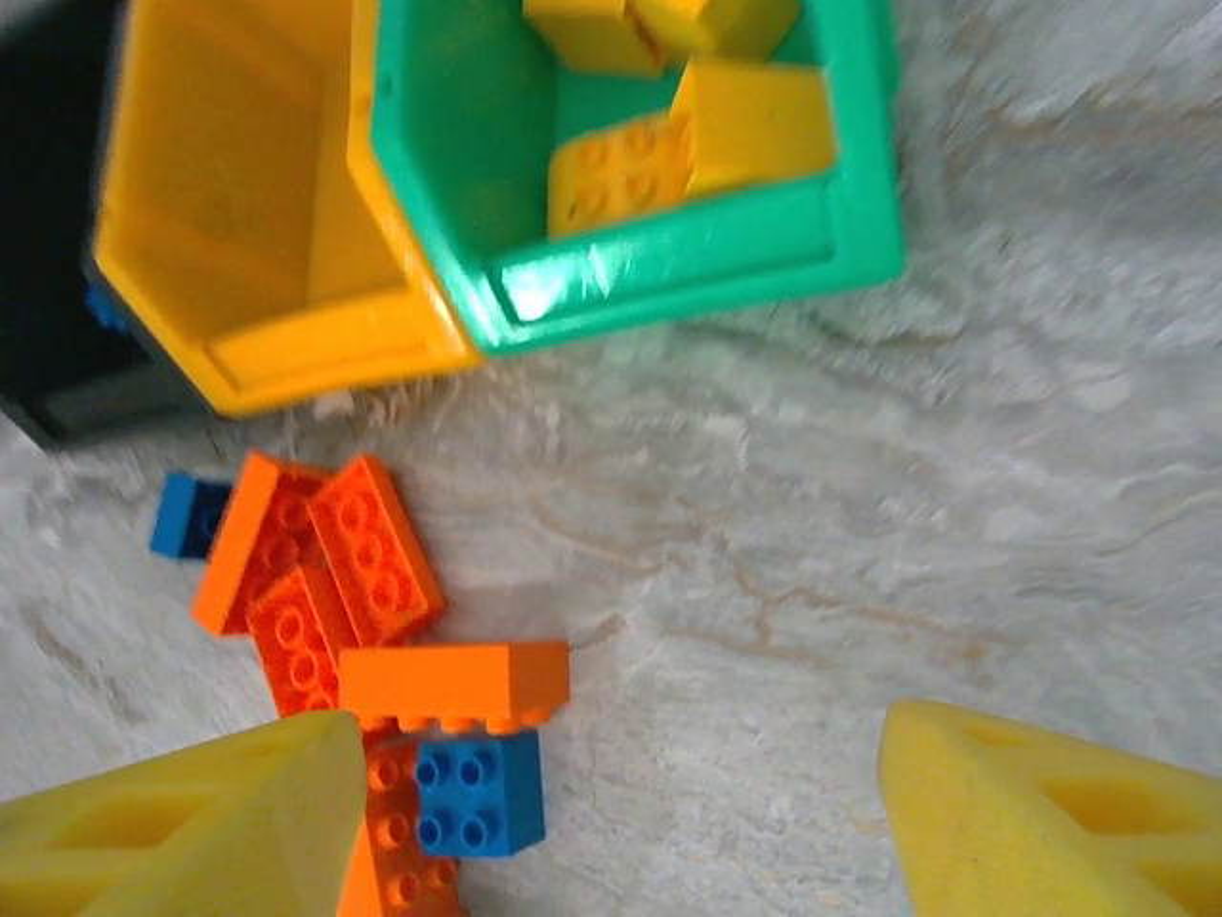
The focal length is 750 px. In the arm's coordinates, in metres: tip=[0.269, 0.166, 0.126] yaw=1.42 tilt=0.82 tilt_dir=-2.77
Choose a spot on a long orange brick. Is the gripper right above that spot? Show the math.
Long orange brick: pixel (371, 545)
Spot straight below the gripper: (832, 685)
Offset right in the picture: about -0.154 m
Offset up in the picture: about 0.046 m
Picture right, in the arm's axes = (cos(yaw), sin(yaw)) = (cos(1.42), sin(1.42)) = (0.150, 0.989)
Picture up, in the arm's axes = (-sin(yaw), cos(yaw)) = (-0.989, 0.150)
Move = offset right * picture right + offset up * picture up = -0.154 * (0.150, 0.989) + 0.046 * (-0.989, 0.150) = (-0.069, -0.145) m
Goal = tip + move = (0.269, 0.166) + (-0.069, -0.145) = (0.200, 0.021) m
Distance to move = sqrt((-0.069)^2 + (-0.145)^2) = 0.161 m
Lined up (within 0.02 m)? 0.161 >= 0.02, so no
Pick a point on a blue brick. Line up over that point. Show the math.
Blue brick: pixel (482, 784)
Spot straight below the gripper: (832, 685)
Offset right in the picture: about -0.094 m
Offset up in the picture: about -0.026 m
Picture right, in the arm's axes = (cos(yaw), sin(yaw)) = (cos(1.42), sin(1.42)) = (0.150, 0.989)
Picture up, in the arm's axes = (-sin(yaw), cos(yaw)) = (-0.989, 0.150)
Move = offset right * picture right + offset up * picture up = -0.094 * (0.150, 0.989) + (-0.026) * (-0.989, 0.150) = (0.012, -0.097) m
Goal = tip + move = (0.269, 0.166) + (0.012, -0.097) = (0.281, 0.069) m
Distance to move = sqrt(0.012^2 + (-0.097)^2) = 0.098 m
Lined up before the move (within 0.02 m)? 0.098 >= 0.02, so no
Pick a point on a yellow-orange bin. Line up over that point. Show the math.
Yellow-orange bin: pixel (239, 239)
Spot straight below the gripper: (832, 685)
Offset right in the picture: about -0.198 m
Offset up in the picture: about 0.163 m
Picture right, in the arm's axes = (cos(yaw), sin(yaw)) = (cos(1.42), sin(1.42)) = (0.150, 0.989)
Picture up, in the arm's axes = (-sin(yaw), cos(yaw)) = (-0.989, 0.150)
Move = offset right * picture right + offset up * picture up = -0.198 * (0.150, 0.989) + 0.163 * (-0.989, 0.150) = (-0.191, -0.171) m
Goal = tip + move = (0.269, 0.166) + (-0.191, -0.171) = (0.078, -0.005) m
Distance to move = sqrt((-0.191)^2 + (-0.171)^2) = 0.256 m
Lined up before the move (within 0.02 m)? 0.256 >= 0.02, so no
